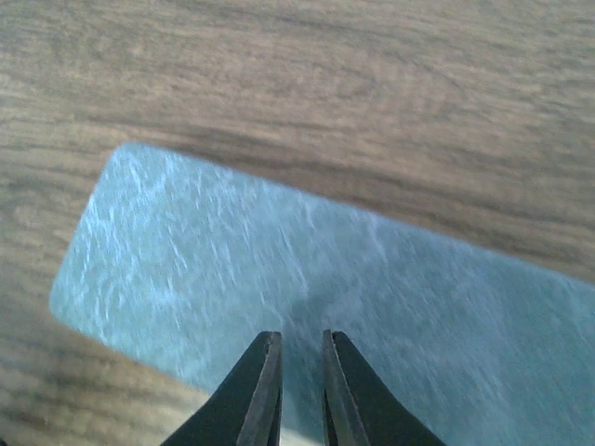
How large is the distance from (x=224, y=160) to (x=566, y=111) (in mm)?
135

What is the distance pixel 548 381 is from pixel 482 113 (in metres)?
0.097

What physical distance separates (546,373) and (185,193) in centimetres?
11.2

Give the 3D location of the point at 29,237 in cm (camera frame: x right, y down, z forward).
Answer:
(-12.0, 0.7, 16.2)

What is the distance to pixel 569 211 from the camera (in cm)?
12.9

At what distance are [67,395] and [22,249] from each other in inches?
2.66

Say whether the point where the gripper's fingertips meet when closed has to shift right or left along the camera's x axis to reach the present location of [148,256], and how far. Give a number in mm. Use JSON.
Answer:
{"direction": "left", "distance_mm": 48}

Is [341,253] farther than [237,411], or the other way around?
[341,253]

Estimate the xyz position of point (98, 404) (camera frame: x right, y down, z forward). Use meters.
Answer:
(-0.078, 0.072, 0.142)

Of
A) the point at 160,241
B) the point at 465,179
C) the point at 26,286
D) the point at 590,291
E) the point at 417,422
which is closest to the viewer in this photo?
the point at 417,422

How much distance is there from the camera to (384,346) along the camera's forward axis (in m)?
0.097

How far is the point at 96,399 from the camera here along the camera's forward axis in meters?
0.143

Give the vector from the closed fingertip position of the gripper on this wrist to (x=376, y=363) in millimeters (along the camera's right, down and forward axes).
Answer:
(20, 3, 1)

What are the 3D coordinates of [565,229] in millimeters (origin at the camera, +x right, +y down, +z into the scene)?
(96, 2, 128)

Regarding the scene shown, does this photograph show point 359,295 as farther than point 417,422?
Yes

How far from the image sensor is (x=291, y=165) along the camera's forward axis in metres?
0.149

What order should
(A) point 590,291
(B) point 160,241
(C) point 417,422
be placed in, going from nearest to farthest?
(C) point 417,422 → (A) point 590,291 → (B) point 160,241

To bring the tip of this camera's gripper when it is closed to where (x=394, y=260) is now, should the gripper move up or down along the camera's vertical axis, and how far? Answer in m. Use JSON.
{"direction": "up", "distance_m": 0.024}

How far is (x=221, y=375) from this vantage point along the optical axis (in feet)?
0.338

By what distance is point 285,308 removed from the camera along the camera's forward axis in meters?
0.104

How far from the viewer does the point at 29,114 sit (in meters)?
0.176

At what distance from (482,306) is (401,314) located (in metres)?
0.021

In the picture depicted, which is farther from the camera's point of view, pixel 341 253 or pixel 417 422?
pixel 341 253

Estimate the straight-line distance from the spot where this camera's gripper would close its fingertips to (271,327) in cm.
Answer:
1.3

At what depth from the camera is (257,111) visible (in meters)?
0.156

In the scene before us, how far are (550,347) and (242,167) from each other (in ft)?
0.394

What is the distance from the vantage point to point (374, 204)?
0.461 feet
